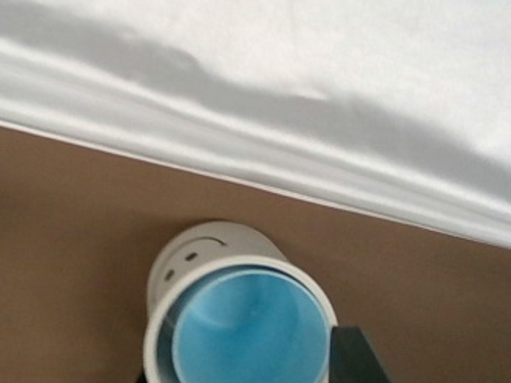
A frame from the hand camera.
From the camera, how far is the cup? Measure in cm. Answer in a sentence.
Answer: The cup lies at roughly 36.4 centimetres from the camera.
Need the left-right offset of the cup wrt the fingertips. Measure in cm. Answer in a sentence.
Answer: To be in line with the cup, the fingertips should slide 4.0 centimetres right.
